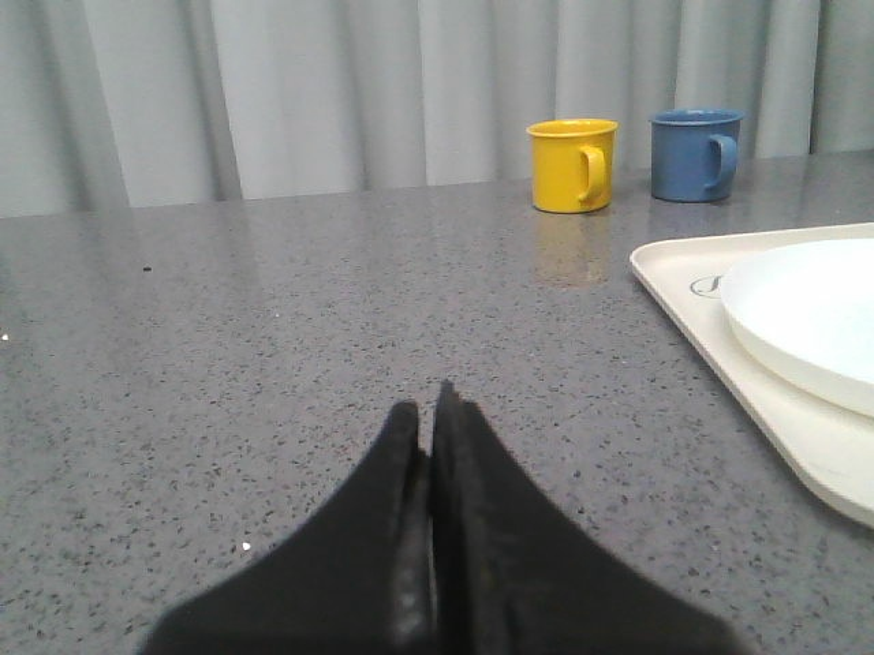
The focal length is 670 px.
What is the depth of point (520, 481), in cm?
8.9
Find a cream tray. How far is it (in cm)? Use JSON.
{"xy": [683, 280], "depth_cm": 40.6}
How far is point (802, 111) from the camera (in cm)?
69.2
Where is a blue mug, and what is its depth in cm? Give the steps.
Location: (695, 153)
Endpoints: (652, 156), (738, 156)
Size in pixels = 738 − 652 = 86 px
Real size ≈ 7.1 cm
Distance = focal length × real size ÷ size in pixels = 670 × 7.1 ÷ 86 = 55.3 cm
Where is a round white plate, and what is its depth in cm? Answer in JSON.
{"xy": [806, 321], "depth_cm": 34.0}
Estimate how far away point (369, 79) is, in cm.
68.2
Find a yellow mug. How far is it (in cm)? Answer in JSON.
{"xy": [574, 164], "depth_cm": 54.4}
